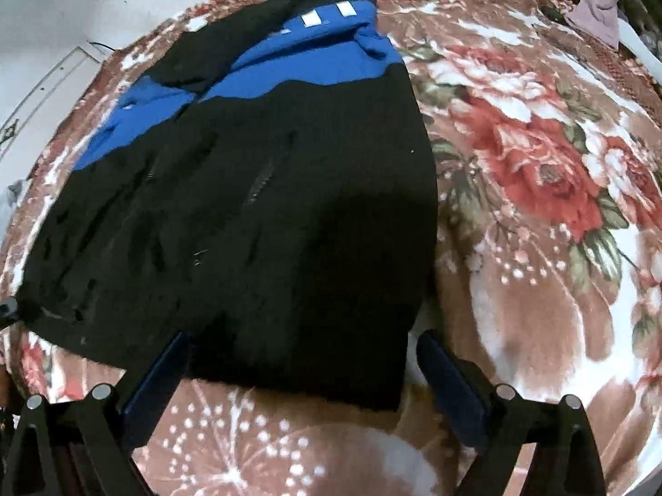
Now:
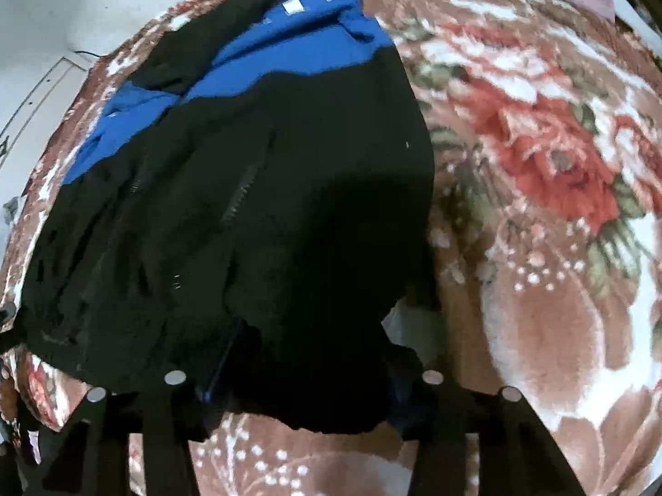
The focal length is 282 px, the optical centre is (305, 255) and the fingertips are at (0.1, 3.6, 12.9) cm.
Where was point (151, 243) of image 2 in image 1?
[168, 226]
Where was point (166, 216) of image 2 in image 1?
[183, 202]
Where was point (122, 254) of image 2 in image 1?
[136, 236]
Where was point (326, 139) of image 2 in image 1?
[339, 143]
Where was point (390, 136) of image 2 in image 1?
[396, 145]
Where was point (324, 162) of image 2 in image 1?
[336, 163]
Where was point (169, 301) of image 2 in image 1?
[186, 276]
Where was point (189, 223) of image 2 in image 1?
[208, 209]
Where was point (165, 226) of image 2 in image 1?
[183, 212]
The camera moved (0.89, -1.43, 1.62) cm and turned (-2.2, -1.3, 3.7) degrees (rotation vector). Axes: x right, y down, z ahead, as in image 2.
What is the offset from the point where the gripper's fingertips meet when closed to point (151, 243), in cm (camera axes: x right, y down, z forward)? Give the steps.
In image 1: (168, 226)
Lens distortion: too large to triangulate
Depth by eye ≈ 15.4 cm
Right of the camera ≈ -9.5 cm
Down from the camera ≈ -0.7 cm
From the fingertips = (right, down, depth) − fingertips = (-9.5, -0.7, 15.4) − (0.1, 3.6, 12.9) = (-9.6, -4.3, 2.5) cm
Between the fingers? no
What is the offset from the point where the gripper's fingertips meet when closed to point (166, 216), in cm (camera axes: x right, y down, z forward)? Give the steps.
In image 1: (183, 202)
Lens distortion: too large to triangulate
Depth by eye ≈ 16.2 cm
Right of the camera ≈ -8.8 cm
Down from the camera ≈ -2.5 cm
From the fingertips = (right, down, depth) − fingertips = (-8.8, -2.5, 16.2) − (0.1, 3.6, 12.9) = (-8.9, -6.1, 3.3) cm
Between the fingers? no
